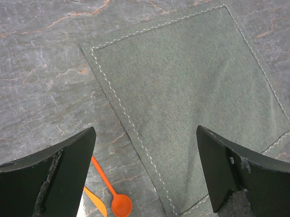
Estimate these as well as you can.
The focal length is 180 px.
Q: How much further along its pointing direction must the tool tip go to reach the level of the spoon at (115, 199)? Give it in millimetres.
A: 11
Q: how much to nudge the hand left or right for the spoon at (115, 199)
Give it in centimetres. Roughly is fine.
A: left by 7
